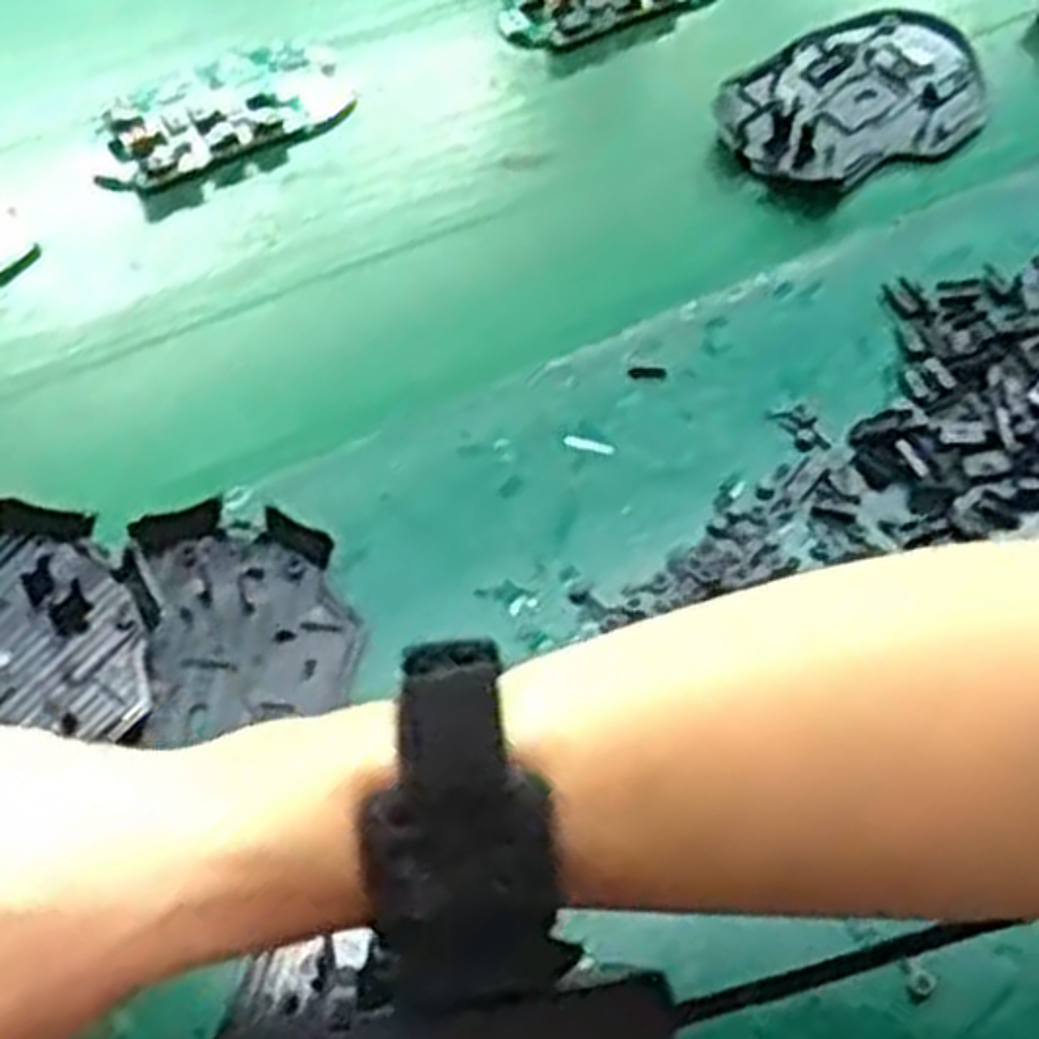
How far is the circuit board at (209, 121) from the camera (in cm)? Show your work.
Edges: (93, 178), (347, 80)
Actual size ≈ 9.7 cm
Size in the image = √((347 - 93)² + (178 - 80)²) = 272 px
Focal length ≈ 1550 px
Distance = focal length × actual size / size in the image = 1550 × 9.7 / 272 = 55.3 cm
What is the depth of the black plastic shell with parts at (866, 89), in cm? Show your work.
Edges: (720, 146), (978, 58)
Actual size ≈ 10.1 cm
Size in the image = √((978 - 720)² + (146 - 58)²) = 273 px
Distance = focal length × actual size / size in the image = 1550 × 10.1 / 273 = 57.3 cm
